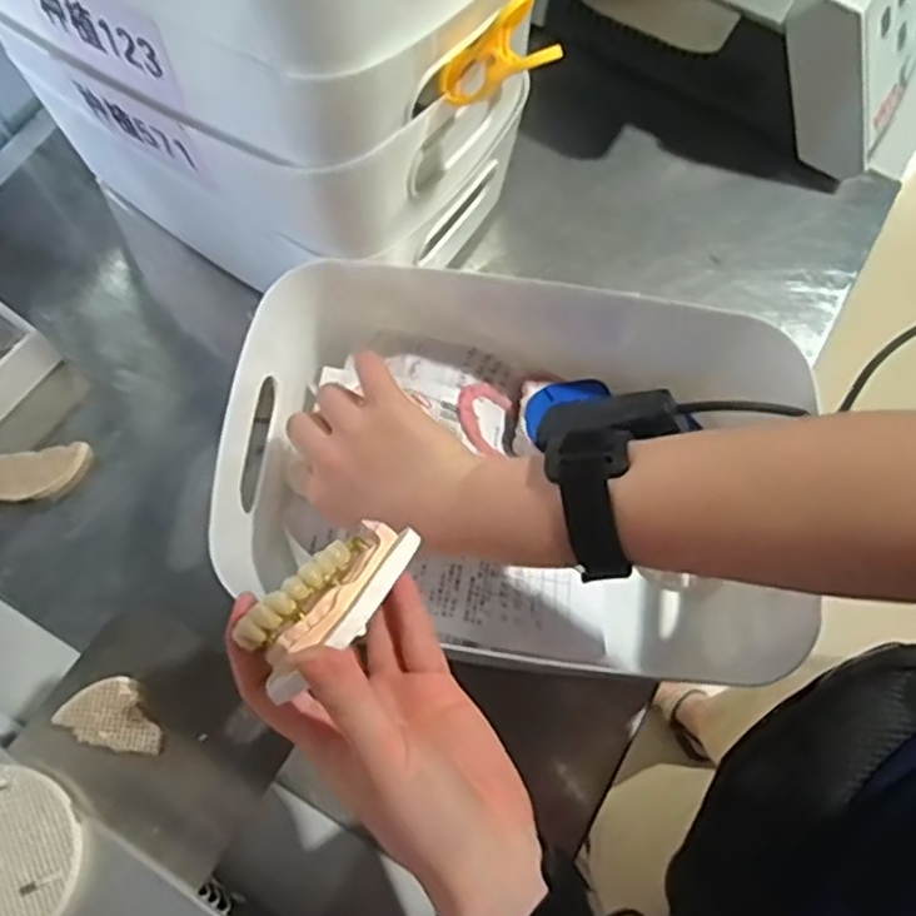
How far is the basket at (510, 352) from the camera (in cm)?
46.6
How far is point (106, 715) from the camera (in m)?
0.365
